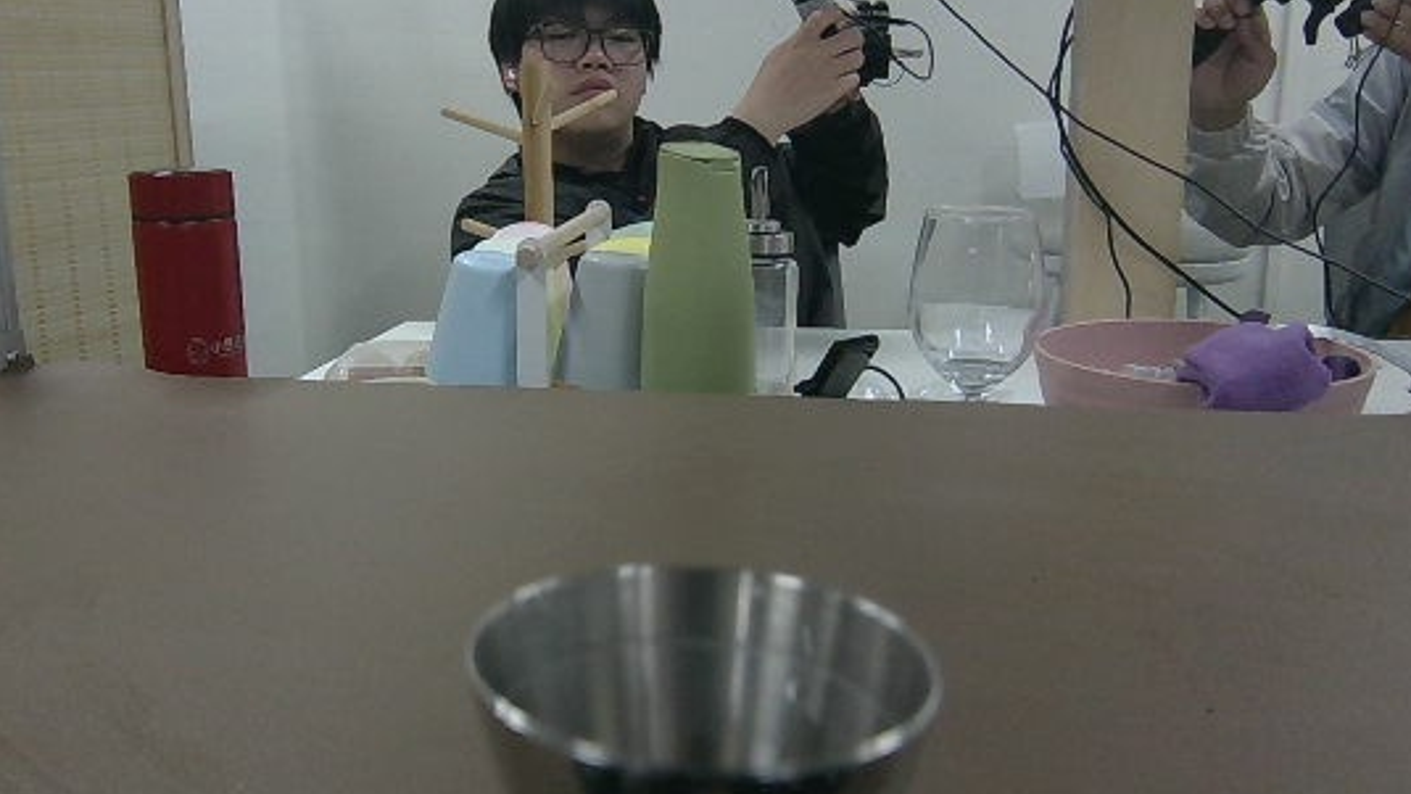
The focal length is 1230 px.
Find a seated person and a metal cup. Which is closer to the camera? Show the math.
Seated person: at (573, 54), depth ≈ 142.0 cm
Metal cup: at (702, 739), depth ≈ 14.0 cm
Compare the depths: 14.0 < 142.0
Answer: metal cup
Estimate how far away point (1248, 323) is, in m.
0.720
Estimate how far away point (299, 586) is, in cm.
43.6
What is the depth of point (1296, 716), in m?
0.334
